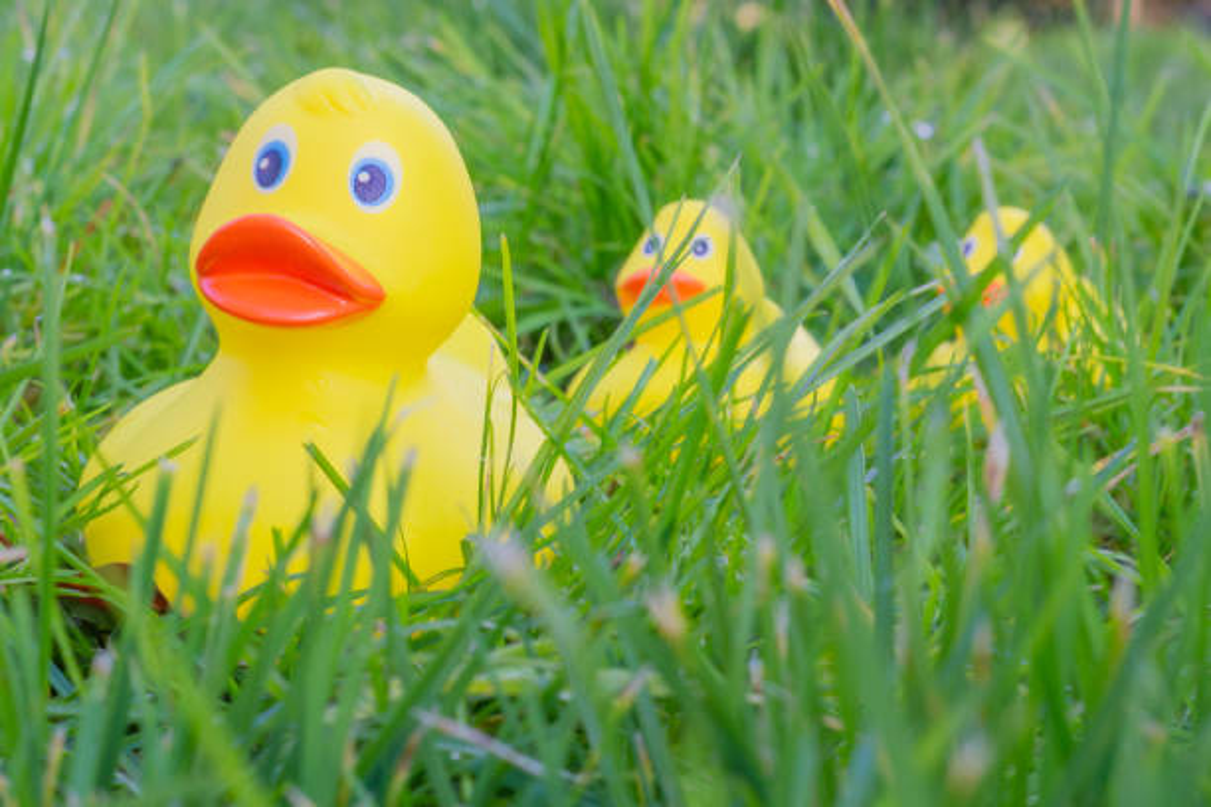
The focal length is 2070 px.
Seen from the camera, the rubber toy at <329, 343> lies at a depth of 0.399 m.
